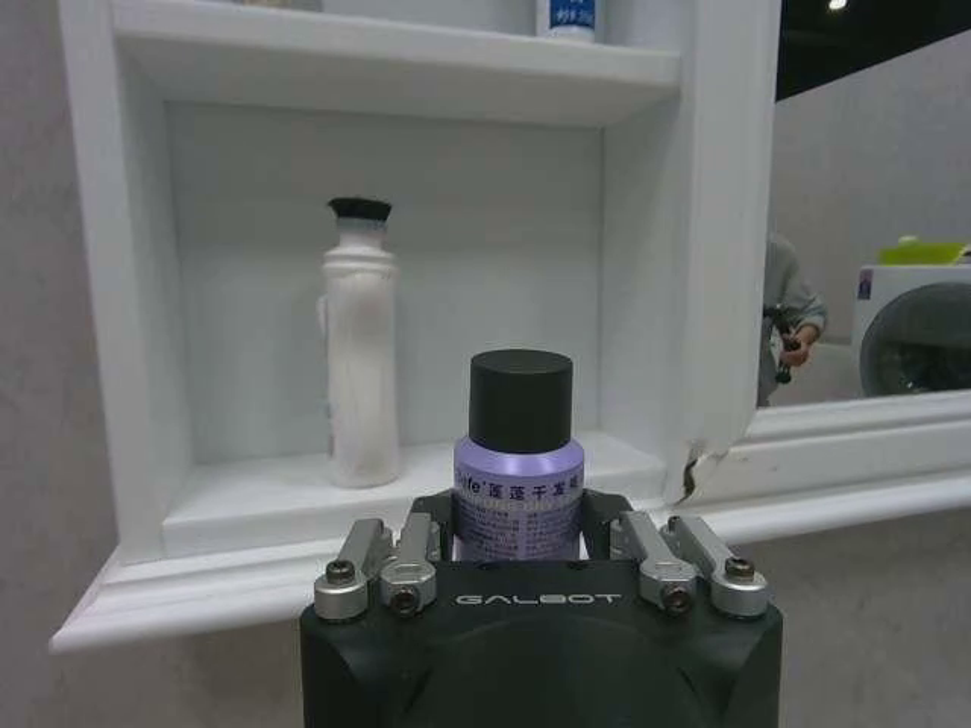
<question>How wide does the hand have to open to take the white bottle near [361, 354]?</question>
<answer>Approximately 35 mm.</answer>
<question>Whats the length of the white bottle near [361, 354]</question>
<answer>Approximately 145 mm.</answer>
